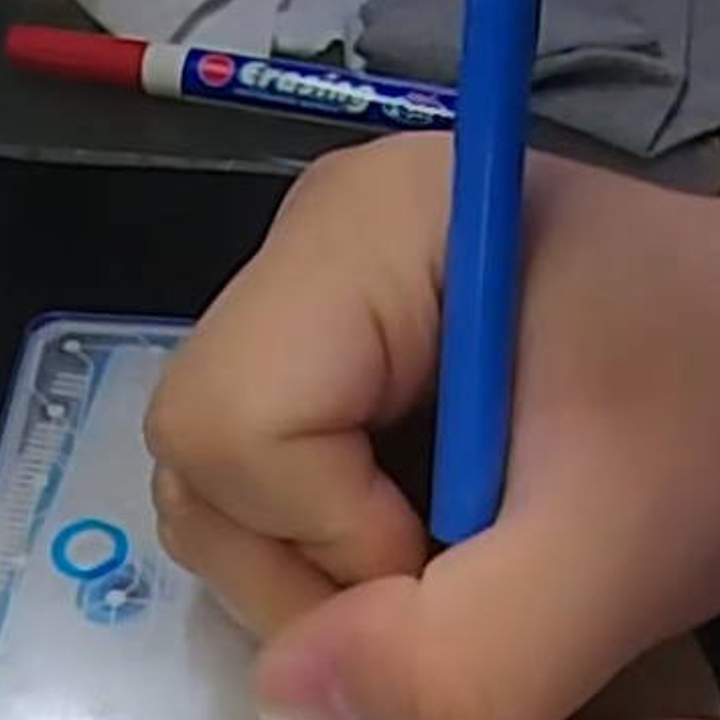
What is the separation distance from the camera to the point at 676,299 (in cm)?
17.0

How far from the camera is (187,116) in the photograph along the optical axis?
38.4 centimetres

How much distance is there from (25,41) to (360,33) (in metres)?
0.099

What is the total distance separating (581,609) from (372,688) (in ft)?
0.084

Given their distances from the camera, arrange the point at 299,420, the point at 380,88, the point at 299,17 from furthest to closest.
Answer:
the point at 299,17 → the point at 380,88 → the point at 299,420

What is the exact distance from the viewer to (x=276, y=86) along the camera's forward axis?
0.374 meters

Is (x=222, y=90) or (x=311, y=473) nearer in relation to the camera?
(x=311, y=473)

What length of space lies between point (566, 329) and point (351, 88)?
0.221 m

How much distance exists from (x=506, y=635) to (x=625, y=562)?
17 millimetres

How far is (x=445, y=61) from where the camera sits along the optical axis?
1.254 ft

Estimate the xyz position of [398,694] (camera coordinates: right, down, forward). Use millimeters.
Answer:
(4, 38, 151)

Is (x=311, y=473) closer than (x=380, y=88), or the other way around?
(x=311, y=473)

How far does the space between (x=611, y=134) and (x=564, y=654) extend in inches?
10.00

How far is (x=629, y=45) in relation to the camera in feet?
1.285

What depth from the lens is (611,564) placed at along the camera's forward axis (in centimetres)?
15.2

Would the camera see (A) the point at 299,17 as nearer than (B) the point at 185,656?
No

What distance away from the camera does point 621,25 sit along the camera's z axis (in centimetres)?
40.3

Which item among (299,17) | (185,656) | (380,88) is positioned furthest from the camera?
(299,17)

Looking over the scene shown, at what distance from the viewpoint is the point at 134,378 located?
9.68 inches

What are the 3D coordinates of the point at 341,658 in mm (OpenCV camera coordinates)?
(-2, 35, 156)

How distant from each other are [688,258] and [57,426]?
4.60 inches

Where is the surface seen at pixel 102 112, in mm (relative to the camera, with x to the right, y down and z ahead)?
(-75, -72, 385)

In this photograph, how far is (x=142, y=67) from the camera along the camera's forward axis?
379mm
